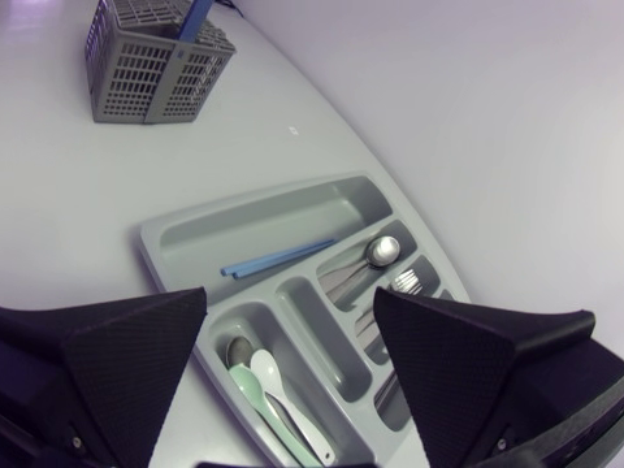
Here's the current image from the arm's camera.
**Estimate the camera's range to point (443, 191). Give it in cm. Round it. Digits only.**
65

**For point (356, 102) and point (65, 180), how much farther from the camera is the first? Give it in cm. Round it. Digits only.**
52

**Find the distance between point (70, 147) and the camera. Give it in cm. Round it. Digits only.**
22

